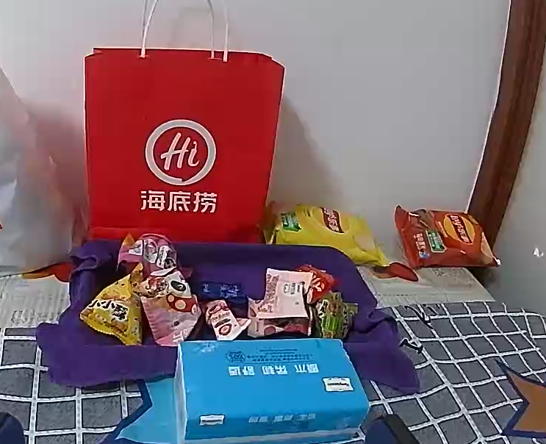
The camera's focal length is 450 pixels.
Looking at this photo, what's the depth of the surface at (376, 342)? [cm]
46

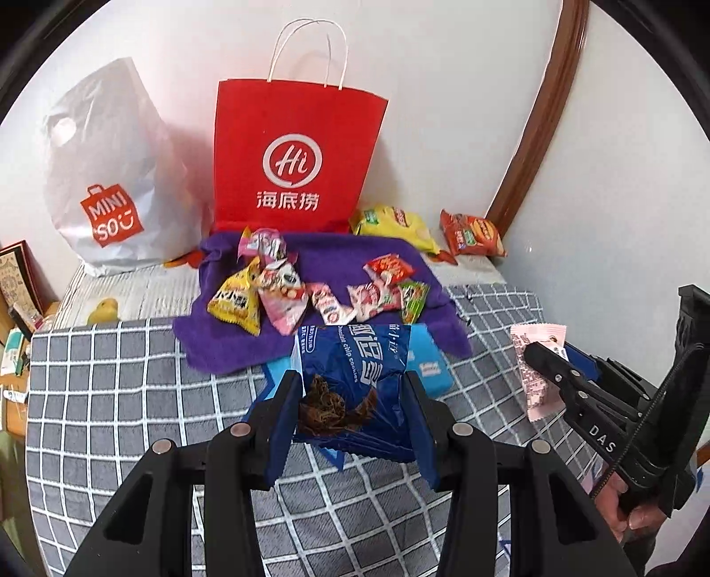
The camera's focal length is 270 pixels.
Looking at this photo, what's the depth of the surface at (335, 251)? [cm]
45

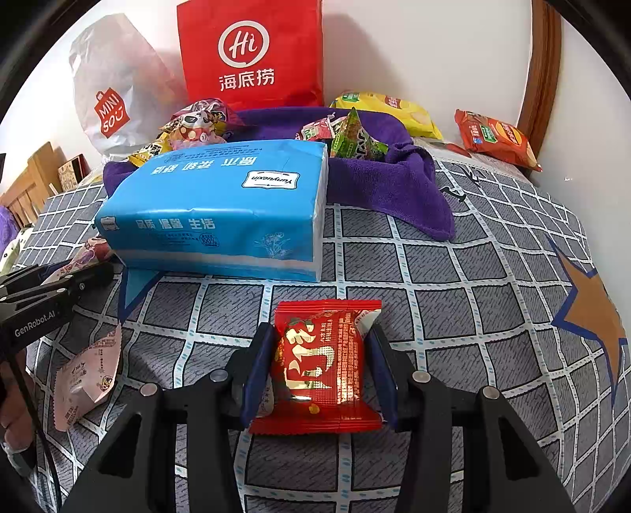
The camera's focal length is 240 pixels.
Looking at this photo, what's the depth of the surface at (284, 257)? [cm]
12

